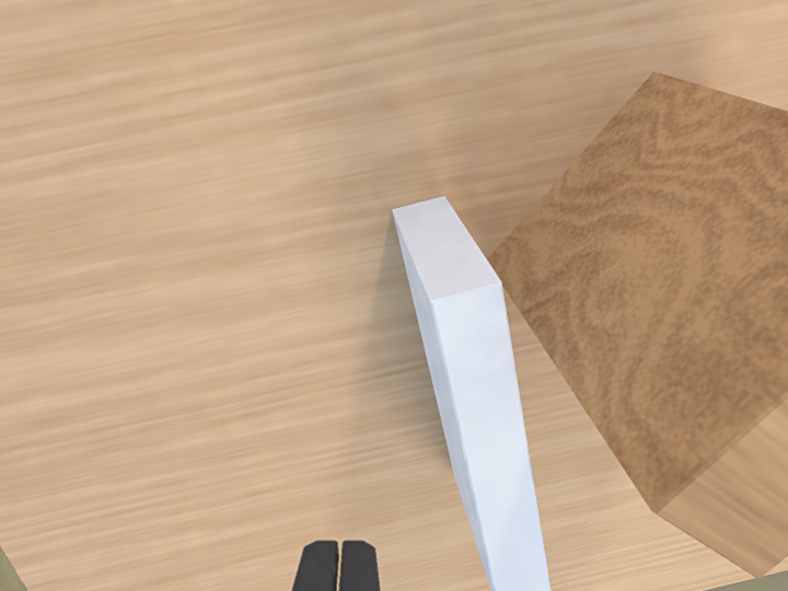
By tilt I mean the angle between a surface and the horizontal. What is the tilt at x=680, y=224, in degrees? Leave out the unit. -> 90
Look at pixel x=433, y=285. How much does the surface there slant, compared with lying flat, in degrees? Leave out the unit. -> 90
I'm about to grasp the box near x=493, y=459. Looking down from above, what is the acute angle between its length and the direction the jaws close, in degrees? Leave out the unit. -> 78
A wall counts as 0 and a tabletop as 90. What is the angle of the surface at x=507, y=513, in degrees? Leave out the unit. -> 90
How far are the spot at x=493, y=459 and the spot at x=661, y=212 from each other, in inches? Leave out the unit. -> 4.1
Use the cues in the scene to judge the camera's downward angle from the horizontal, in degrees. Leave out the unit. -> 62
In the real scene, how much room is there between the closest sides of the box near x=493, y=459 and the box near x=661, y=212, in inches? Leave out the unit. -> 0.5
